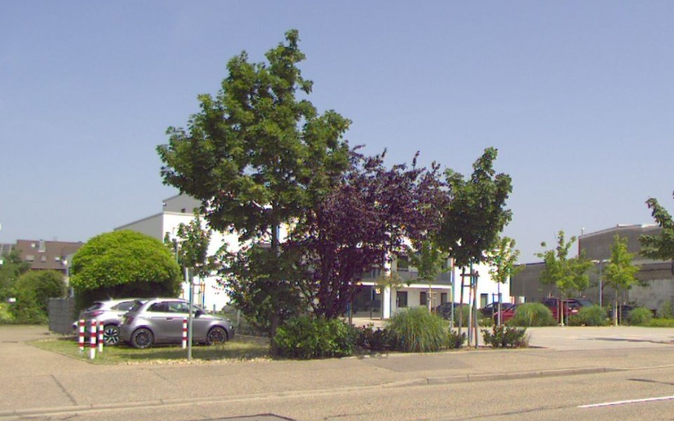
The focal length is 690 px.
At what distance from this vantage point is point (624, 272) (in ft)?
139

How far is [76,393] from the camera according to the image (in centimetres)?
1048

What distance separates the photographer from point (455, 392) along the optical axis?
11.1 meters

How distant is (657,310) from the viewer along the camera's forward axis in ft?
154

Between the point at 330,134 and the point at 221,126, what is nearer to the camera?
the point at 221,126

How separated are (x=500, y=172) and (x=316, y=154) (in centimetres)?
598

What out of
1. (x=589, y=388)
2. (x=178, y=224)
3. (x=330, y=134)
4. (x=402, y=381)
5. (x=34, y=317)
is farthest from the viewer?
(x=34, y=317)

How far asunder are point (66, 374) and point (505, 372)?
8.37 metres

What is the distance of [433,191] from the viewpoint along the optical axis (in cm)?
1535

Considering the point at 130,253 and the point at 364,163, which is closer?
the point at 364,163

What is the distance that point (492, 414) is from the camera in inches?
352

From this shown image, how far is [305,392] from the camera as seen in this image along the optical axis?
36.7 ft

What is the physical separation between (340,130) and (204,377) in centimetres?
694

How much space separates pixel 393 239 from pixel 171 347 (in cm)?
711

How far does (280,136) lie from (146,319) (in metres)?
9.29

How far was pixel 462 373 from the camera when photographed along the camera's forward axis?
13368 millimetres

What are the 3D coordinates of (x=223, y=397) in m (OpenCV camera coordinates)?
(-1.78, 2.81, 10.73)

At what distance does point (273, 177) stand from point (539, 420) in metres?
7.98

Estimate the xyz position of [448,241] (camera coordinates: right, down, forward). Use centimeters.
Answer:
(304, 81, 1873)

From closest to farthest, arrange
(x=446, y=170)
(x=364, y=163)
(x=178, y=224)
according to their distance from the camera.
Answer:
1. (x=364, y=163)
2. (x=446, y=170)
3. (x=178, y=224)

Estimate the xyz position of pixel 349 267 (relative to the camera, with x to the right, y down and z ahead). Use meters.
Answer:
(0.30, 1.32, 16.42)

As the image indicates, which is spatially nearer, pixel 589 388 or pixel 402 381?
pixel 589 388

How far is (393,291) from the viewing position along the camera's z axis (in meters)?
59.1
